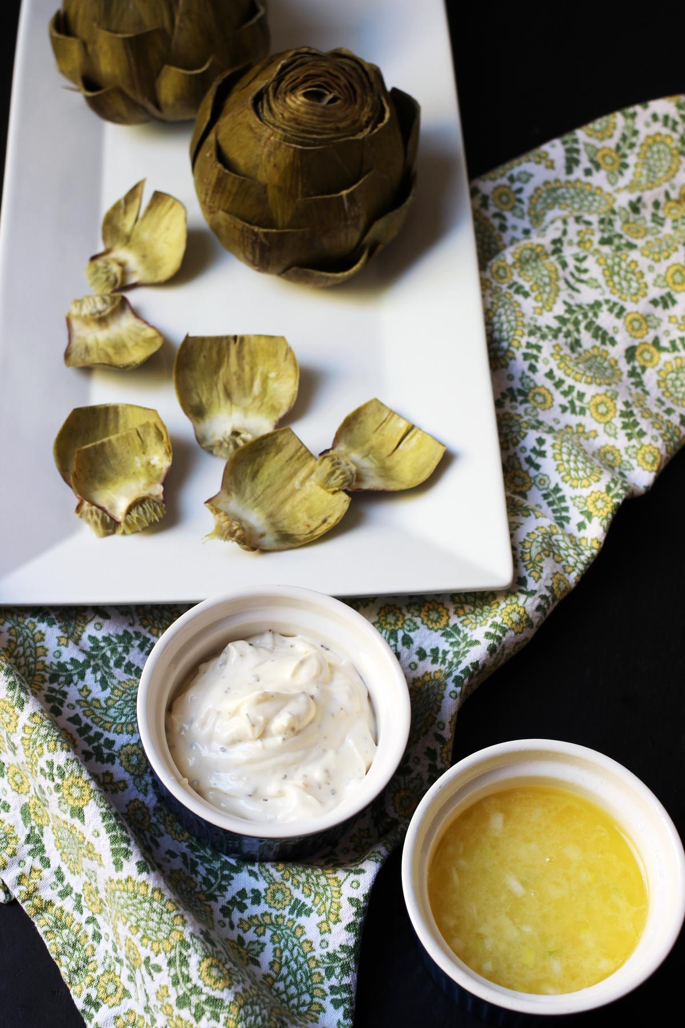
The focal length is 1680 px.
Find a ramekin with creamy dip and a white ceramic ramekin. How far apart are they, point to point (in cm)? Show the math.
Ramekin with creamy dip: at (276, 721), depth ≈ 54.7 cm
White ceramic ramekin: at (290, 622), depth ≈ 57.7 cm
Offset in the image plane ≈ 3.0 cm
Depth offset = 57.7 - 54.7 = 3.0 cm
Straight-line distance = √(offset in the image plane² + depth offset²) = √(3.0² + 3.0²) = 4.2 cm
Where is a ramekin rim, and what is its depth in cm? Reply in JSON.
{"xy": [291, 827], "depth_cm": 53.2}
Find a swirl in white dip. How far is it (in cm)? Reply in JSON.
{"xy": [273, 729], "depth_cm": 54.7}
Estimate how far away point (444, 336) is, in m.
0.652
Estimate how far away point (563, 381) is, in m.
0.659
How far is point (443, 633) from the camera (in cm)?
60.4
